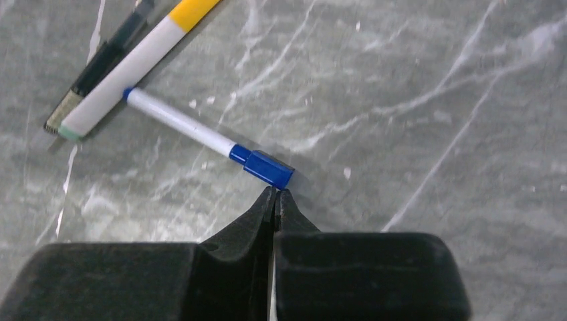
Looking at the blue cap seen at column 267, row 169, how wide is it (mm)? 12 mm
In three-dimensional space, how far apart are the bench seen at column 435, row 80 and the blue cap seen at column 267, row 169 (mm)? 95 mm
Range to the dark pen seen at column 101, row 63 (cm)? 16.2 cm
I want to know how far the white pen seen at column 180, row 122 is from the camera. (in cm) 15.9 cm
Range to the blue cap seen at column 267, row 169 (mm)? 150 mm
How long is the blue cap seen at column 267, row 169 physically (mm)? 35 mm
